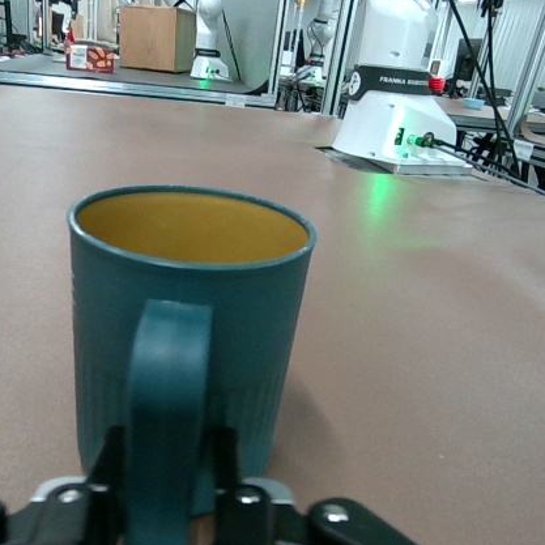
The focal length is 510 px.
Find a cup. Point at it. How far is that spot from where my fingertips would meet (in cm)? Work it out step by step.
Where the fingertips would meet: at (172, 454), depth ≈ 16.4 cm
Cup: at (190, 276), depth ≈ 13.2 cm
Forward = object depth - fingertip depth = 13.2 - 16.4 = -3.2 cm
Right of the fingertips ≈ 0.7 cm
Down from the fingertips ≈ -5.9 cm
Distance = sqrt(forward^2 + right^2 + down^2) = sqrt((-3.2)^2 + 0.7^2 + (-5.9)^2) = 6.7 cm
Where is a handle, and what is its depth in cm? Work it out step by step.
Pixel: (169, 361)
Edge pixels: (129, 427), (200, 433)
Size in the image = sqrt((200 - 129)^2 + (433 - 427)^2) = 71 px
True size ≈ 1.7 cm
Distance from the camera = focal length * true size / size in the image = 510 * 1.7 / 71 = 12.2 cm
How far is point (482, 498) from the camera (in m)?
0.186
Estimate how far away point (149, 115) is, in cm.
106.7
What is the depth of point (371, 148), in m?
0.772
